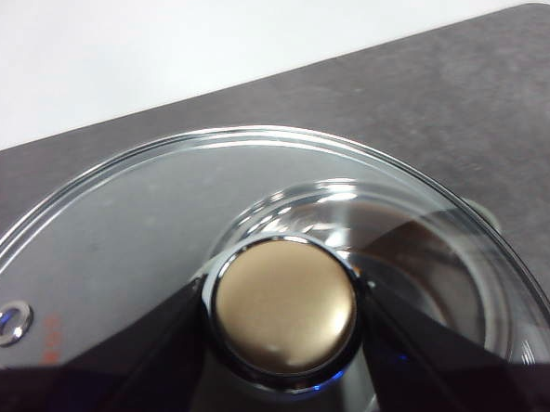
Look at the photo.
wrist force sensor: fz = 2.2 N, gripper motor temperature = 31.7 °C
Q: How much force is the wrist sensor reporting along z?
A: The wrist sensor reports 2.2 N along z.
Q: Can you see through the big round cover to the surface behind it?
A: Yes, it's see-through.
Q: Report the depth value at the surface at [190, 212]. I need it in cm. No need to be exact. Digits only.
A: 19
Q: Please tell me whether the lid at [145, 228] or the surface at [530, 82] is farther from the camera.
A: surface at [530, 82]
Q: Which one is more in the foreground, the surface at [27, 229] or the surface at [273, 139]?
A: surface at [27, 229]
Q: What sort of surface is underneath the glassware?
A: A dark grey, mottled surface.
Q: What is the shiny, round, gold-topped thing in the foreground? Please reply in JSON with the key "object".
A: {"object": "lid knob"}
